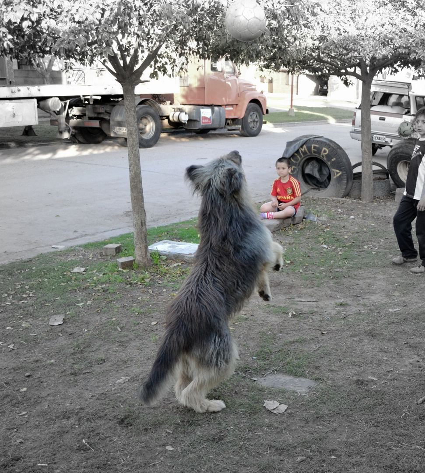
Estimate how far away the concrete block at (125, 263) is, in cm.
602.7
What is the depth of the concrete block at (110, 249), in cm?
656.2
